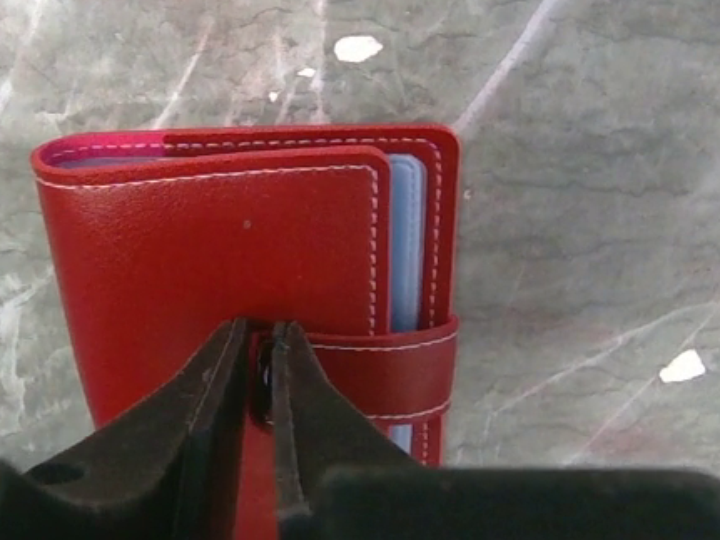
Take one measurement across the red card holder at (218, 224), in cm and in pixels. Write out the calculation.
Actual size ≈ 7.9 cm
Edges: (62, 295), (451, 295)
Size in pixels = 451 - 62 = 389 px
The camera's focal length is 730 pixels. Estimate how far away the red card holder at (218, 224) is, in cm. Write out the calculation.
Depth = focal length * actual size / size in pixels = 730 * 7.9 / 389 = 14.8 cm
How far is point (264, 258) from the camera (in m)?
0.138
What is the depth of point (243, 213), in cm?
13.4
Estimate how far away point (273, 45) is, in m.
0.132
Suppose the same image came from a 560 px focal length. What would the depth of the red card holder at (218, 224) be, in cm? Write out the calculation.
Depth = focal length * actual size / size in pixels = 560 * 7.9 / 389 = 11.4 cm
